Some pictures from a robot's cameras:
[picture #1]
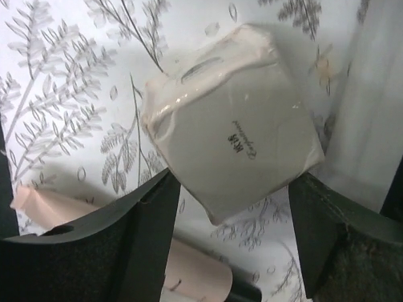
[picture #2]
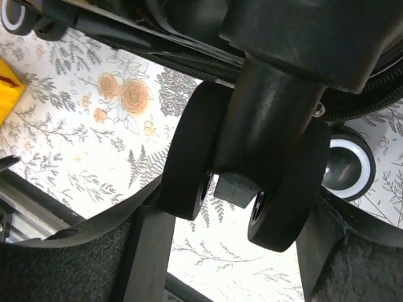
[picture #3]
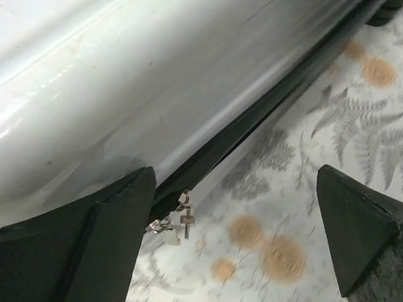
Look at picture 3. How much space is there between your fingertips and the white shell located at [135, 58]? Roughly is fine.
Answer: 3 inches.
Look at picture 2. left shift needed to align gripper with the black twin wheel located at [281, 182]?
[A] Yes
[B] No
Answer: B
